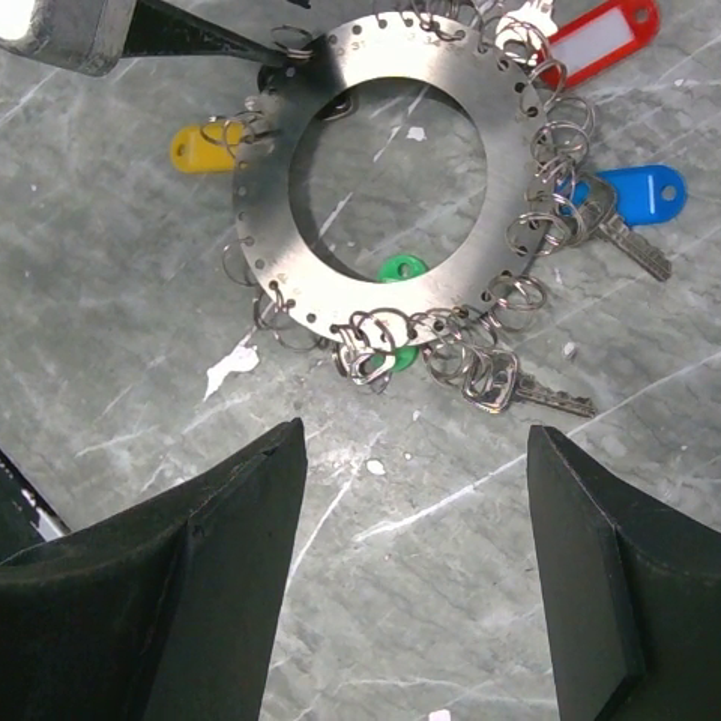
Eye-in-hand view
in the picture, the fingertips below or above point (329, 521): above
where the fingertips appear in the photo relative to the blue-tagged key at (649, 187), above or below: below
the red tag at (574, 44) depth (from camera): 25.7 centimetres
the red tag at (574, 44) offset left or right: right: 5.7 centimetres
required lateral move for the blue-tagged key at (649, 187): right
